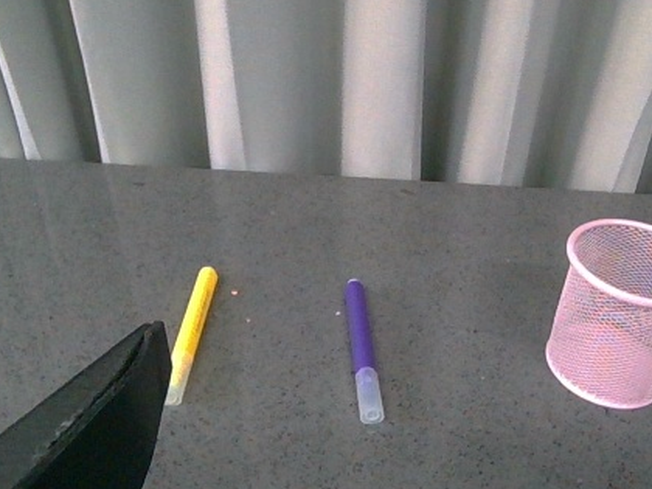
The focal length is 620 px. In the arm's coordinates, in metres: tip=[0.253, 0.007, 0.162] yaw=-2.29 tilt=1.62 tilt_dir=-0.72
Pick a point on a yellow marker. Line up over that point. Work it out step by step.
Yellow marker: pixel (185, 350)
Where the gripper would land: below the picture
Error right in the picture ≈ -0.118 m
Error up in the picture ≈ 0.257 m
Picture right, in the arm's axes = (cos(yaw), sin(yaw)) = (cos(-2.29), sin(-2.29)) = (-0.659, -0.752)
Picture up, in the arm's axes = (-sin(yaw), cos(yaw)) = (0.752, -0.659)
Move = error right × picture right + error up × picture up = -0.118 × (-0.659, -0.752) + 0.257 × (0.752, -0.659) = (0.271, -0.081) m
Target = tip + move = (0.253, 0.007) + (0.271, -0.081) = (0.524, -0.074) m
Length of the move = √(0.271² + (-0.081)²) = 0.283 m
Lined up already (within 0.02 m)? 0.283 ≥ 0.02, so no
